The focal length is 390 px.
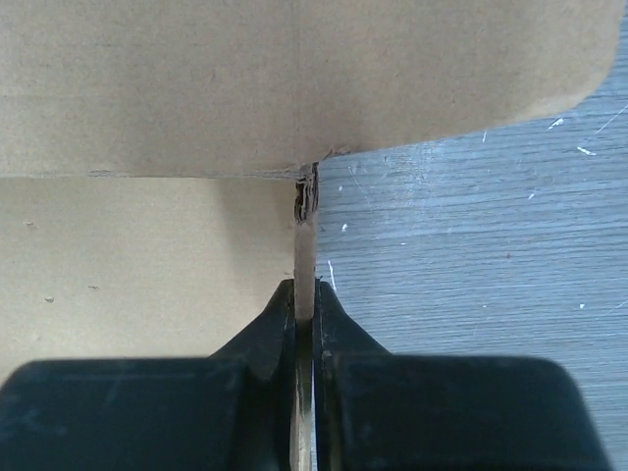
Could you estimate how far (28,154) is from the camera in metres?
0.142

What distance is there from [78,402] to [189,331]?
0.164 metres

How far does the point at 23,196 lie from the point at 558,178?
21.3 cm

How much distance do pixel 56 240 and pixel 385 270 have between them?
14.4 centimetres

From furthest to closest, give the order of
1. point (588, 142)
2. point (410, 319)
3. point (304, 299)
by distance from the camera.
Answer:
point (410, 319) → point (588, 142) → point (304, 299)

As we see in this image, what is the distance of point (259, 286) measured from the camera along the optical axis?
17.4cm

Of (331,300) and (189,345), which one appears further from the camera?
(189,345)

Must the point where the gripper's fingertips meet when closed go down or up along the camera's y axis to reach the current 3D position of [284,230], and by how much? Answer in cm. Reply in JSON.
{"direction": "up", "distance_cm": 2.2}

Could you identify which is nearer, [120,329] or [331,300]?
[331,300]

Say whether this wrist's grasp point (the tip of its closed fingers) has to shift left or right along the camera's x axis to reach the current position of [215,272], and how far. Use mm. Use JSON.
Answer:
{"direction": "left", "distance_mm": 39}

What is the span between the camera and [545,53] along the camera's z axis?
126 millimetres

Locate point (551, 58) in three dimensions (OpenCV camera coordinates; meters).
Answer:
(0.081, -0.060, 0.127)

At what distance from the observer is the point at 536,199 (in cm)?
15.5

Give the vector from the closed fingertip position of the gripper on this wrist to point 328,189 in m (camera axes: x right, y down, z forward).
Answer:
(0.010, -0.037, 0.002)

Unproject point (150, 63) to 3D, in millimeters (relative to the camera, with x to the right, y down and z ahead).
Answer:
(-53, -60, 129)

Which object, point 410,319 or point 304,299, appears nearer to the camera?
point 304,299

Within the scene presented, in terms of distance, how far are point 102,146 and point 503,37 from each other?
144mm

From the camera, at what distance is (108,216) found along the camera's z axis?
159mm

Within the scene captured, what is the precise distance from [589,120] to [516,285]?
0.075m

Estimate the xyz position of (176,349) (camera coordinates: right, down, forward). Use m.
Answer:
(-0.067, 0.056, 0.195)

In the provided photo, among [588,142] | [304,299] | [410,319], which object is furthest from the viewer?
[410,319]

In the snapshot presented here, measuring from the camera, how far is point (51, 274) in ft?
0.570

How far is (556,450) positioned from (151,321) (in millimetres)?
185

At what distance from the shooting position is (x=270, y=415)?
0.191 feet

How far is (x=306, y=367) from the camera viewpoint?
0.383ft

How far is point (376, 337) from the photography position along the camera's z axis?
0.631 feet

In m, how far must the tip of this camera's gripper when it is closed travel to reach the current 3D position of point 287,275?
0.023
